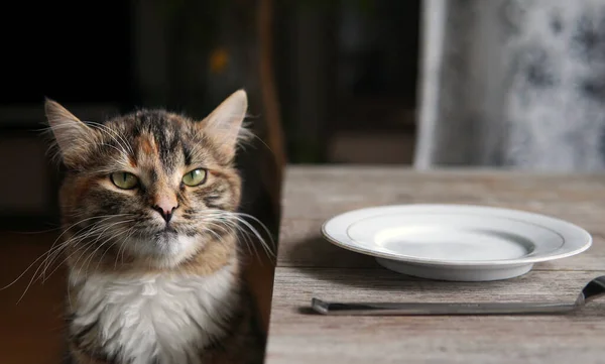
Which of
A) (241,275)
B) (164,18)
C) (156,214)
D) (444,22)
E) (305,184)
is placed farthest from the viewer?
(164,18)

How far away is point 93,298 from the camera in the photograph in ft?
3.07

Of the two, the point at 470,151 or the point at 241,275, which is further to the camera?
the point at 470,151

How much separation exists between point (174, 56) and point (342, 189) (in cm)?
241

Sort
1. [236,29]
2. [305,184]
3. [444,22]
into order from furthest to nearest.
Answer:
[236,29] → [444,22] → [305,184]

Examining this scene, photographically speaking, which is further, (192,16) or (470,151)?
(192,16)

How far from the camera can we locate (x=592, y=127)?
2.21 metres

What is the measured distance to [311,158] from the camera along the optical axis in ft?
10.5

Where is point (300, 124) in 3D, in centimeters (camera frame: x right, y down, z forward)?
(-1, -31, 380)

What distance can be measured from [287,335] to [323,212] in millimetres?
516

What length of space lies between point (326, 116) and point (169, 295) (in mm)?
2977

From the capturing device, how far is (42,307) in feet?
8.46

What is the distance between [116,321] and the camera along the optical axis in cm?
92

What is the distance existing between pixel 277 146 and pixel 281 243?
5.94 ft

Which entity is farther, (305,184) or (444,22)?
(444,22)

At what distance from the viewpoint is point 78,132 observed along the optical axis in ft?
3.14

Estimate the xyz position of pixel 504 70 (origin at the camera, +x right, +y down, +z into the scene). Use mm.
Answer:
(628, -348, 2184)

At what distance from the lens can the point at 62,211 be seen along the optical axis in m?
0.99

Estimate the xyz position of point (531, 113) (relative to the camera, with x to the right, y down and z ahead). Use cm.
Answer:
(72, -22, 222)

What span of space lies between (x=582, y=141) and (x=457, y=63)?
1.53 ft

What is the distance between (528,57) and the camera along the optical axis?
2.18m

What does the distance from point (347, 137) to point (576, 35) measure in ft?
6.36

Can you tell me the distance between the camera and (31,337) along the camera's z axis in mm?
2303
